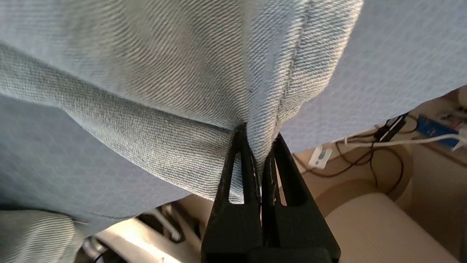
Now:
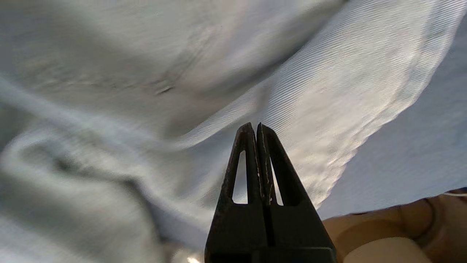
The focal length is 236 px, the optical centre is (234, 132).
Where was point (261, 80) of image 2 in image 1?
out of view
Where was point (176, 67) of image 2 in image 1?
out of view
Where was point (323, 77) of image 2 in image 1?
out of view
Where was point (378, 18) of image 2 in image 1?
out of view
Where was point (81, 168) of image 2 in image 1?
out of view
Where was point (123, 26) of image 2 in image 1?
out of view
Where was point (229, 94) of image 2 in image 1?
out of view
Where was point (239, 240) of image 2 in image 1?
on the gripper
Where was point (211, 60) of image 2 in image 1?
out of view
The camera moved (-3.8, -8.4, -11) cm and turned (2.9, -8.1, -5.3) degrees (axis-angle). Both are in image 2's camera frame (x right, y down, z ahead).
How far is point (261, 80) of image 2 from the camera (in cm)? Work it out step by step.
Match in image 1: out of view, so can't triangulate
Depth ≈ 15.7 cm
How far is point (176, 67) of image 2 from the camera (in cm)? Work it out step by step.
Match in image 1: out of view, so can't triangulate
Depth ≈ 15.4 cm
